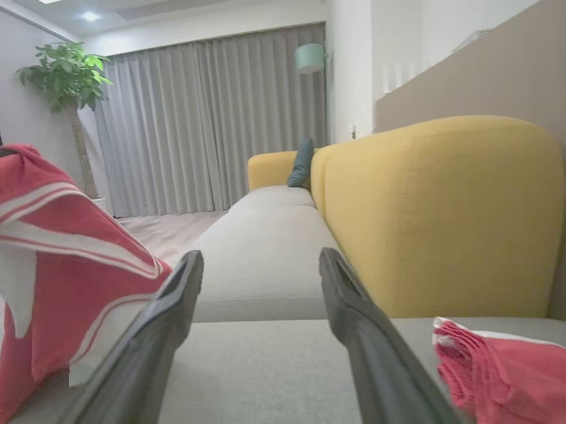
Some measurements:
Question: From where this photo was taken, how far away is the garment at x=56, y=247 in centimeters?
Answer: 23.9cm

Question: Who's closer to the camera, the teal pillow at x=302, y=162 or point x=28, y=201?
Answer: point x=28, y=201

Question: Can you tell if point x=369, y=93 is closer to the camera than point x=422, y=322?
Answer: no

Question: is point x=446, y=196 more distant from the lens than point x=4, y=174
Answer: yes

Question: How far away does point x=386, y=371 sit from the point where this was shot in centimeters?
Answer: 6.3cm

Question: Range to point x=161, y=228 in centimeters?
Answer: 315.4cm

